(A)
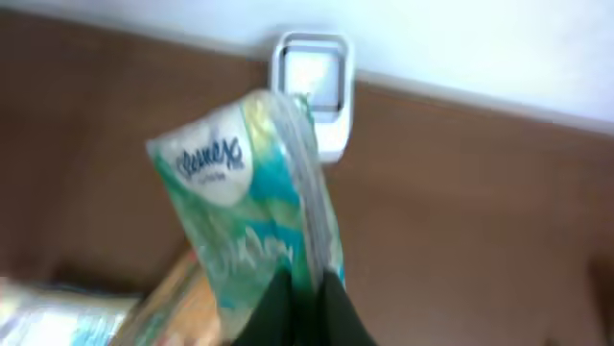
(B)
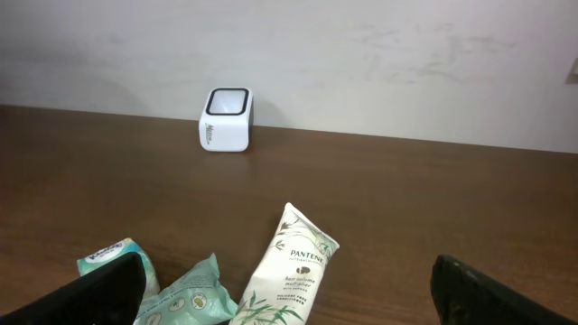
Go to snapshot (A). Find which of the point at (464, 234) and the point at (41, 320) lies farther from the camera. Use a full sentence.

Comparing the point at (464, 234) with the point at (41, 320), the object at greater depth is the point at (464, 234).

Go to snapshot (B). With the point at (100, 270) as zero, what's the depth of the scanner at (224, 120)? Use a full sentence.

Compared with the point at (100, 270), the scanner at (224, 120) is farther from the lens by 447mm.

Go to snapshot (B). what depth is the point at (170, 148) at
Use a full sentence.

The range from the camera to the point at (170, 148) is 566mm.

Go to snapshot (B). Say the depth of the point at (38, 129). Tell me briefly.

From the lens, the point at (38, 129) is about 646mm away.

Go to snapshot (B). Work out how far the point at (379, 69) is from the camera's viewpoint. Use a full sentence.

By my estimate, the point at (379, 69) is 555mm from the camera.

